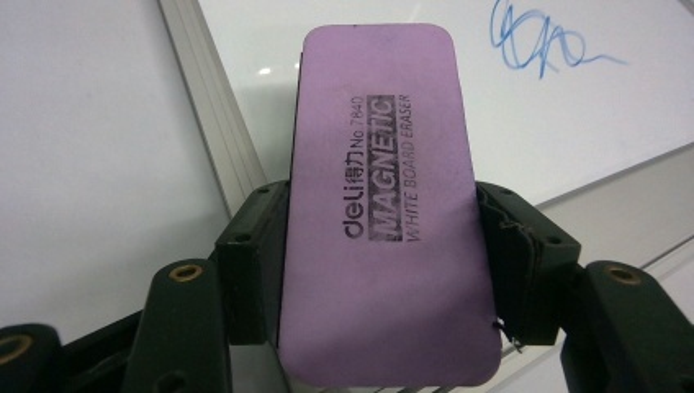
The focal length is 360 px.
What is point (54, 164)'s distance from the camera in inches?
5.10

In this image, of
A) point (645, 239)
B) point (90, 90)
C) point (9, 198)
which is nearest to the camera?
point (9, 198)

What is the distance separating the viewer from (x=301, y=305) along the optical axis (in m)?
0.082

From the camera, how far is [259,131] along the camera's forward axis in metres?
0.155

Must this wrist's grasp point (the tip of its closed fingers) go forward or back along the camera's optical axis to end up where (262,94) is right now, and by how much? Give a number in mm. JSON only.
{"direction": "forward", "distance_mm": 49}

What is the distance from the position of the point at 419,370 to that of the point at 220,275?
0.048 m

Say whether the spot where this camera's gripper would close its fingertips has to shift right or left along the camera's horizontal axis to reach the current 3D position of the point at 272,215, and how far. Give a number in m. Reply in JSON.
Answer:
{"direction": "left", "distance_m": 0.027}

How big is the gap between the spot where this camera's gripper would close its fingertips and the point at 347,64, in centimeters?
5.1

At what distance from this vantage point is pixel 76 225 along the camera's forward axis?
12.3 cm

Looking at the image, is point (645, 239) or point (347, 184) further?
point (645, 239)

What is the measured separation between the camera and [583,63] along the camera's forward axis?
0.243 meters

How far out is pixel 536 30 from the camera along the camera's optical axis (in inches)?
9.62

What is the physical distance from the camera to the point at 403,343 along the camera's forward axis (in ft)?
0.262

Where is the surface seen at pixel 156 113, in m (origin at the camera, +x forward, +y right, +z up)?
(0.149, -0.080, 0.035)

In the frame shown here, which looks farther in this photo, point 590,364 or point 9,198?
point 9,198

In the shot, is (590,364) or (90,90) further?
(90,90)

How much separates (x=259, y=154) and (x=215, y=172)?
0.76 inches

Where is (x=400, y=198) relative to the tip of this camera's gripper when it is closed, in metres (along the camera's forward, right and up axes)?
(-0.022, 0.004, 0.007)

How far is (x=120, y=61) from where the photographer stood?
0.507 feet

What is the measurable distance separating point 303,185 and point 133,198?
0.078 m

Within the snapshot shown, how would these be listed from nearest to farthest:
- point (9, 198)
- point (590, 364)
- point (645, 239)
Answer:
point (590, 364) < point (9, 198) < point (645, 239)

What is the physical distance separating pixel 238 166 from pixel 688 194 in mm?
259

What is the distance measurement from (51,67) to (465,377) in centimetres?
18.7

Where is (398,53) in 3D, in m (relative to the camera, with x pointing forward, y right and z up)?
(0.118, 0.017, 0.048)

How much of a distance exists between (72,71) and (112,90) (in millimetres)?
18

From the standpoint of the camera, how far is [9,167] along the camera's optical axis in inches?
4.93

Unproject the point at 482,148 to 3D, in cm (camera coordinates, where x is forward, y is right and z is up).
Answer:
(18.5, 7.0, 2.5)
